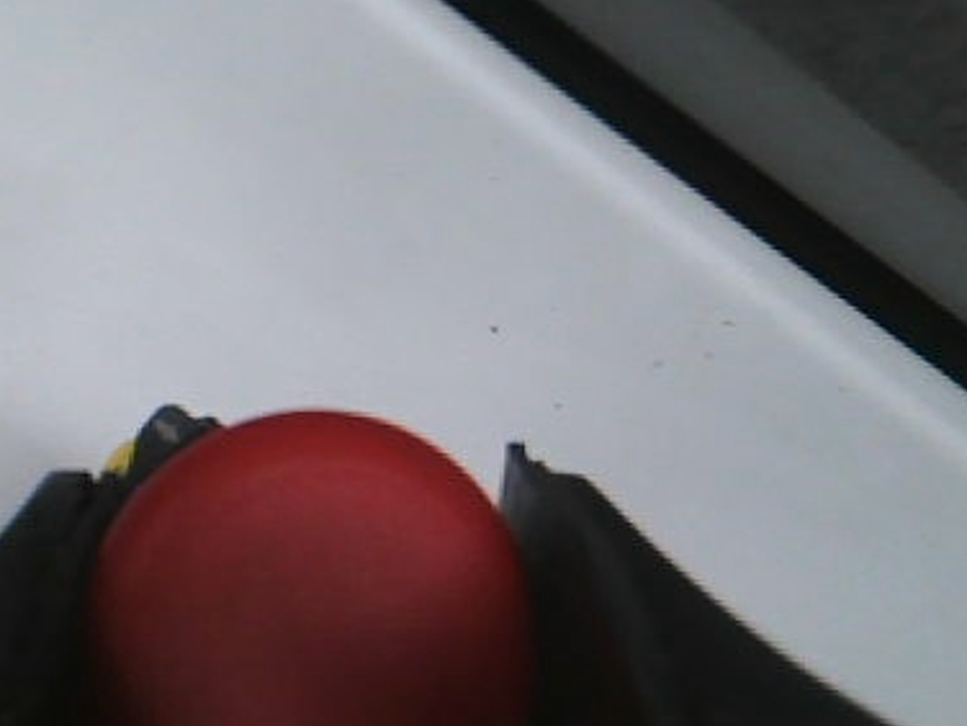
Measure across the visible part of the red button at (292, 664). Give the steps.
Actual size ~ 3.6 cm
Opposite edges: (88, 664), (531, 664)
Size in pixels = 531 - 88 = 443 px
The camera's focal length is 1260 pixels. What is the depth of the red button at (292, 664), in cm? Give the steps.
Distance from the camera = focal length * actual size / size in pixels = 1260 * 3.6 / 443 = 10.2 cm
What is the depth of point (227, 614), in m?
0.101
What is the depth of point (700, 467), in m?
0.300
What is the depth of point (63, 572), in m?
0.102
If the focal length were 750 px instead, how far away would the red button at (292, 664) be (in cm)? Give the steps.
Distance from the camera = focal length * actual size / size in pixels = 750 * 3.6 / 443 = 6.1 cm
